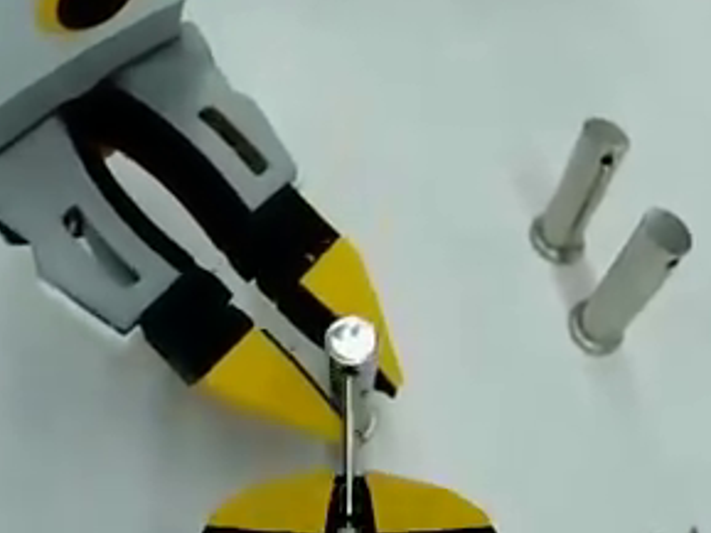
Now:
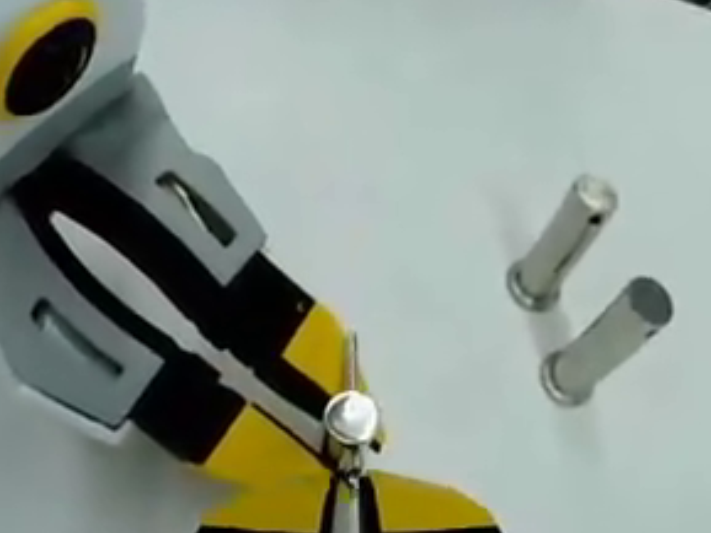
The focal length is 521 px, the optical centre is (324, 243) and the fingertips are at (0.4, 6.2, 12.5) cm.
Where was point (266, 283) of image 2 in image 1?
[294, 213]
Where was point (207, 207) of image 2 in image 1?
[243, 140]
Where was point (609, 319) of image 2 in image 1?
[629, 255]
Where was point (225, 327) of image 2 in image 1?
[248, 254]
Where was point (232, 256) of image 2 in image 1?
[263, 185]
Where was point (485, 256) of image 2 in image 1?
[506, 212]
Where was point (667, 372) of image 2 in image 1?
[696, 316]
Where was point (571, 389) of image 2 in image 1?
[600, 336]
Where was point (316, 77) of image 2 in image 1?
[335, 56]
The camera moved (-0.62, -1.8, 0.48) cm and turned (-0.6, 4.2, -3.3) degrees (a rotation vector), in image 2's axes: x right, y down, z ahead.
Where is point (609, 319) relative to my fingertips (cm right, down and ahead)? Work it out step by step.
In image 1: (629, 255)
Lens distortion: too large to triangulate
Estimated depth ≈ 15.7 cm
Right of the camera ≈ 9.7 cm
Down from the camera ≈ 2.6 cm
From the fingertips = (right, down, depth) - fingertips = (9.7, 2.6, 15.7) - (0.4, 6.2, 12.5) = (9.3, -3.6, 3.2) cm
Is that point where the fingertips would close? no
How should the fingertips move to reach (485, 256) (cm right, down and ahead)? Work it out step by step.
In image 1: (506, 212)
Lens distortion: small
With the camera's turn undone = (506, 212) rotated by (0.6, -4.2, 3.3) degrees = (466, 216)
Parallax in y = 216 - 256 = -40 px
Pixels from centre = 216 - 243 = -27 px
Depth = (focal length × move down - pixels from centre × move ahead) / parallax = (521 × (-1.8) - (-27) × 0.48) / (-40) = (-937.8 - (-12.96)) / (-40) = -924.84 / (-40) = 23.1 cm
Right of the camera ≈ 7.4 cm
Down from the camera ≈ 0.6 cm
From the fingertips = (right, down, depth) - fingertips = (7.4, 0.6, 23.1) - (0.4, 6.2, 12.5) = (7.0, -5.6, 10.6) cm
Is that point where the fingertips would close? no
